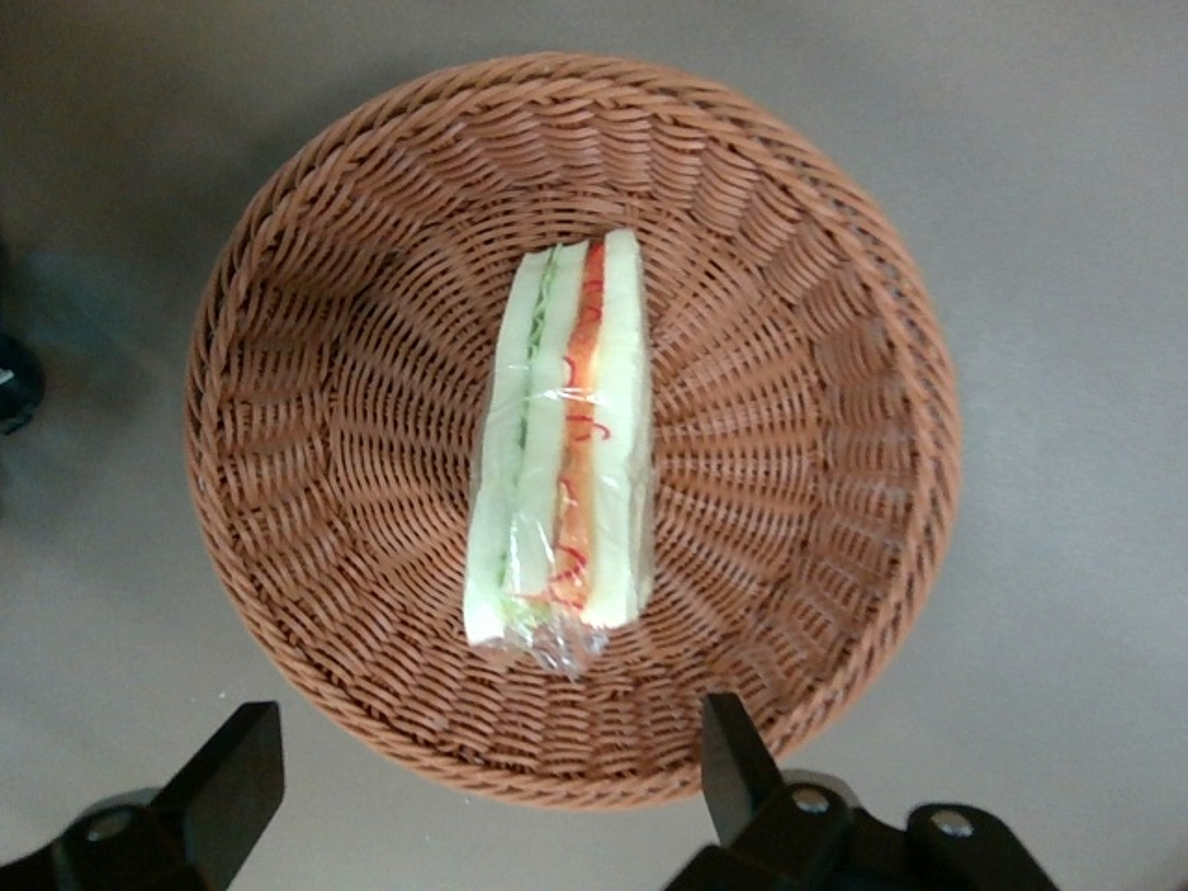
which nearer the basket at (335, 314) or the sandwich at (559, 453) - the sandwich
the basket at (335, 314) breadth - 29.0 centimeters
